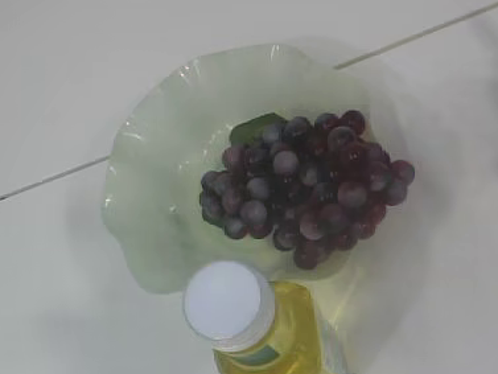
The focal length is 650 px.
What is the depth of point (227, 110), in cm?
55.0
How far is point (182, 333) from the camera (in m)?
0.519
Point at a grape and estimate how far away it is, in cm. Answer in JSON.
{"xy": [284, 163], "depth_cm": 45.0}
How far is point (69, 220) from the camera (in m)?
0.588
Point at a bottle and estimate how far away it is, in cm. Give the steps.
Location: (275, 348)
Edge pixels: (218, 367), (315, 307)
Size in pixels = √((315 − 218)² + (367 − 307)²) = 114 px
True size ≈ 6.2 cm
Depth = focal length × true size / size in pixels = 650 × 6.2 / 114 = 35.4 cm
